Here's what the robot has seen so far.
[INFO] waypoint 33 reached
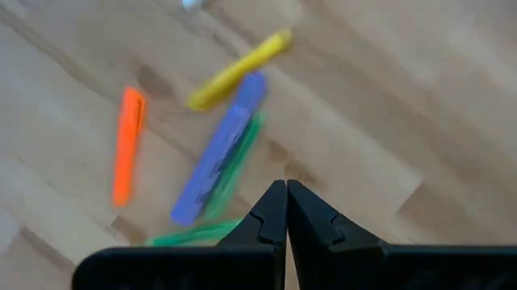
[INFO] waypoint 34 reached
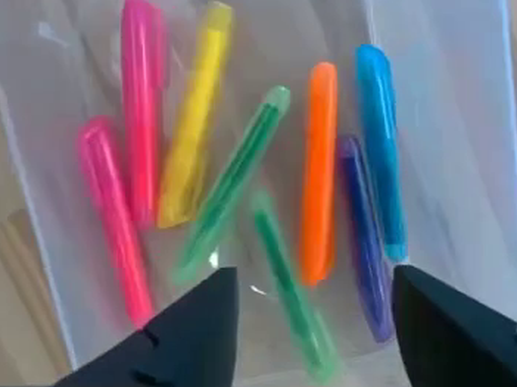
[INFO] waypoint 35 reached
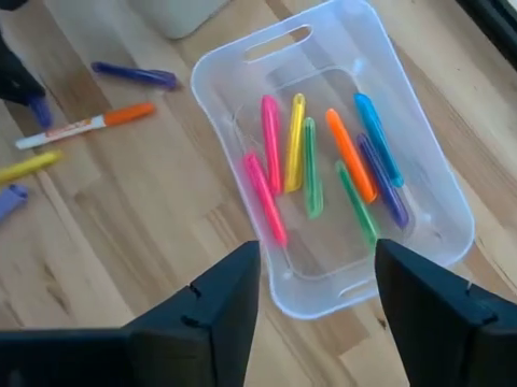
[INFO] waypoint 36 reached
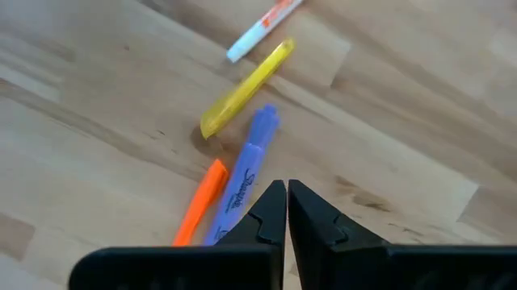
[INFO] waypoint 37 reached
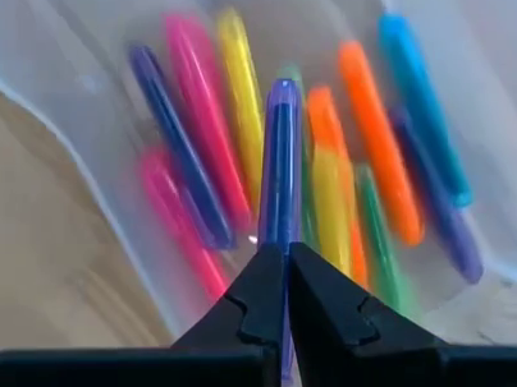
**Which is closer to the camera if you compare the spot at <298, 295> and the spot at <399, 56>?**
The spot at <298, 295>.

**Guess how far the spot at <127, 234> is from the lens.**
Roughly 176 millimeters.

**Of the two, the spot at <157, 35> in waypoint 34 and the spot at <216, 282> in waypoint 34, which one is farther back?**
The spot at <157, 35> in waypoint 34.

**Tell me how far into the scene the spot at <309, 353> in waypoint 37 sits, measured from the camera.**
Roughly 80 millimeters.

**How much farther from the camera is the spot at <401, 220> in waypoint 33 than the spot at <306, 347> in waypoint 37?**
112 millimeters.

